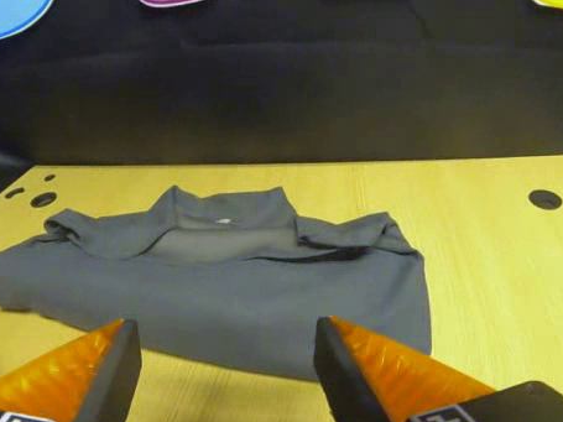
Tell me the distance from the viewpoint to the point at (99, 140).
The range from the camera to the point at (99, 140) is 657 millimetres.
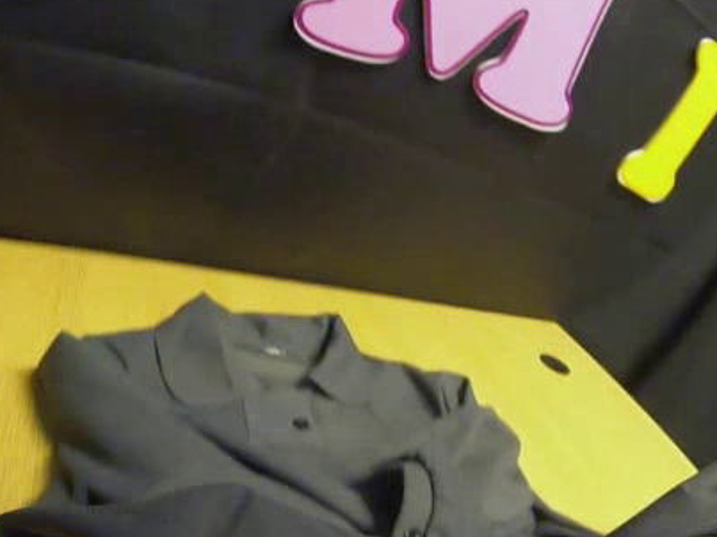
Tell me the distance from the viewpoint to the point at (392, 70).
The range from the camera to the point at (392, 70) is 549 millimetres.
